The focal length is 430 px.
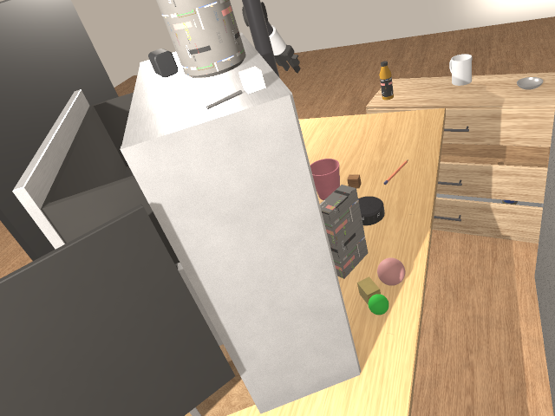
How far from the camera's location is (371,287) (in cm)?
83.7

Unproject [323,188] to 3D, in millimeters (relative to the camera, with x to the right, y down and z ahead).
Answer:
(124, -53, 1149)

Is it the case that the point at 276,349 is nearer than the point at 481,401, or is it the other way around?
the point at 276,349

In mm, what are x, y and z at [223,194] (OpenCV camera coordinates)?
(-61, -15, 492)

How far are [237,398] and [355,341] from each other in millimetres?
236

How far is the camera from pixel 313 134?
60.43 inches

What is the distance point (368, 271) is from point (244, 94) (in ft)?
1.849

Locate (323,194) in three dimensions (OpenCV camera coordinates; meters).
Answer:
(0.128, -0.037, 1.165)

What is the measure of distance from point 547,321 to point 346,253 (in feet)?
3.302

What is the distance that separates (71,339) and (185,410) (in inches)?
8.42

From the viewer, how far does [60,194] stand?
511mm

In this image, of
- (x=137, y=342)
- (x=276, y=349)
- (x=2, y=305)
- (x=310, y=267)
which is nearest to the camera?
(x=2, y=305)

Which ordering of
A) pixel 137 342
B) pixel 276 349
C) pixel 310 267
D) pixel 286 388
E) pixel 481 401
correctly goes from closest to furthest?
pixel 137 342
pixel 310 267
pixel 276 349
pixel 286 388
pixel 481 401

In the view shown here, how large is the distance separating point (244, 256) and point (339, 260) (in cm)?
39.0

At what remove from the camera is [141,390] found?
1.794ft

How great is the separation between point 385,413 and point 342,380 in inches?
3.57

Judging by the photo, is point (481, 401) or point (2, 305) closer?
point (2, 305)

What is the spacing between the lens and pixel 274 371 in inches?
26.55

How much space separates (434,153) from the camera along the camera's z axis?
4.039 feet

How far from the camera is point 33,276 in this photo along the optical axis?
1.393 ft

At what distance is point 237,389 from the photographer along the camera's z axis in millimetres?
700

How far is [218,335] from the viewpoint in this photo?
0.625 m
